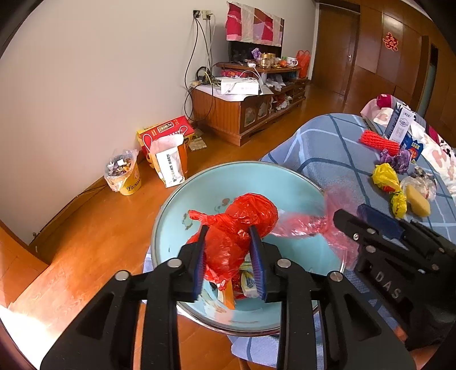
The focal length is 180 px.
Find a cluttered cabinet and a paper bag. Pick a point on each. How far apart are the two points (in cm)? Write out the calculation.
Cluttered cabinet: pixel (242, 111), depth ≈ 110.0 cm
Paper bag: pixel (168, 142), depth ≈ 92.7 cm
Gap across the image ≈ 50.2 cm
Depth gap = 110.0 − 92.7 = 17.3 cm
Straight-line distance = √(gap across the image² + depth gap²) = √(50.2² + 17.3²) = 53.1 cm
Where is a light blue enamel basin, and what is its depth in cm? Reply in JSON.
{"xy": [228, 171], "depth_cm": 25.3}
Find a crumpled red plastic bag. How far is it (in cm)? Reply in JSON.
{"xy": [251, 213], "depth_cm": 12.8}
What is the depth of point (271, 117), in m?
1.44
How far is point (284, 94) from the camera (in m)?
1.51
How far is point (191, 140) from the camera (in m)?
1.33
